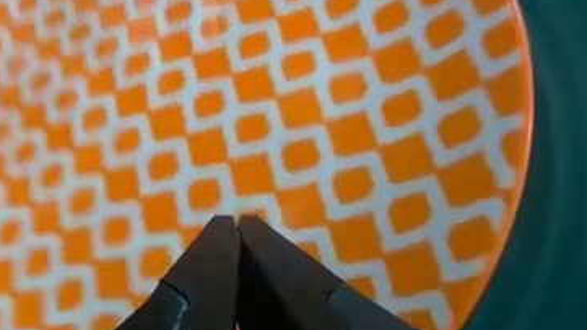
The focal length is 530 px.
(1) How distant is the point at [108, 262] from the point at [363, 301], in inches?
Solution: ~4.3 inches
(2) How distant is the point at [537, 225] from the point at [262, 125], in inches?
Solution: ~3.1 inches
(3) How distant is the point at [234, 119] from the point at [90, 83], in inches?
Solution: ~2.3 inches
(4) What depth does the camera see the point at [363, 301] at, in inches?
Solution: ~2.9 inches
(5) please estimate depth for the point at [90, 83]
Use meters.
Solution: ~0.182 meters
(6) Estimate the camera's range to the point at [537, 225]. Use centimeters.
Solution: ~14.8 centimeters
